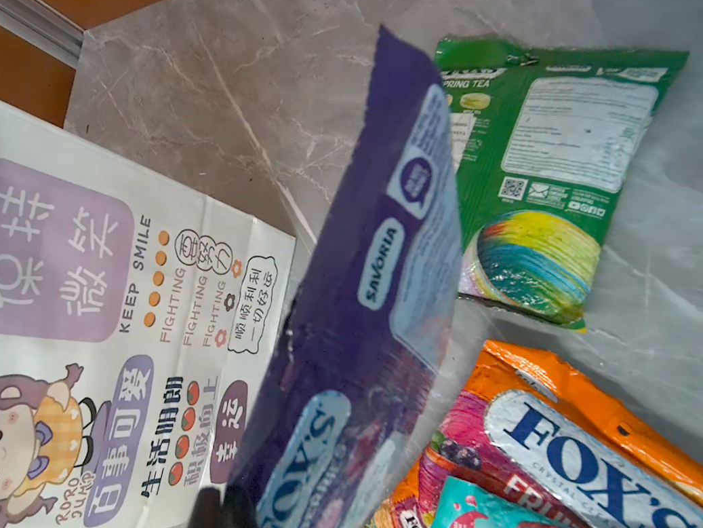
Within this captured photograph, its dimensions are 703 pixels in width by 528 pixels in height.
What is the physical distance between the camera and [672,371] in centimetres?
28.7

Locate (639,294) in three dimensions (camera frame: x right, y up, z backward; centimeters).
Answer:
(14.6, -1.5, -29.8)

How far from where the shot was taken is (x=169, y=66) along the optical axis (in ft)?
1.63

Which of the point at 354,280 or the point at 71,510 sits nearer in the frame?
the point at 354,280

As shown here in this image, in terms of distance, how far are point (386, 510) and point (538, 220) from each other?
184 millimetres

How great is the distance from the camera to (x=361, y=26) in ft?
1.30

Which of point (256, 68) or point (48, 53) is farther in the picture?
point (48, 53)

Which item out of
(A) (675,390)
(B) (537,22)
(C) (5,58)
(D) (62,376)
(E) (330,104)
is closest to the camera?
(D) (62,376)

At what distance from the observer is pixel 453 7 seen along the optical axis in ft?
1.21

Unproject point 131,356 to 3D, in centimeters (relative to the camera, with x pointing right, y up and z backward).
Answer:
(-11.8, -4.8, -22.8)

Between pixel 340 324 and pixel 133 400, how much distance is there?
0.19 meters

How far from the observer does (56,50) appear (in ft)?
1.91

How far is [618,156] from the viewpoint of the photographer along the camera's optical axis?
0.29 meters

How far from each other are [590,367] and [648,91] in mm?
142

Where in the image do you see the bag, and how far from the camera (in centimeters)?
[43,313], 17.9 centimeters

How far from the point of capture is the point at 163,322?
0.24m

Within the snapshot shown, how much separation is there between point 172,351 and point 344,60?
0.28m

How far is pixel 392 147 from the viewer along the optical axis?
0.304 feet
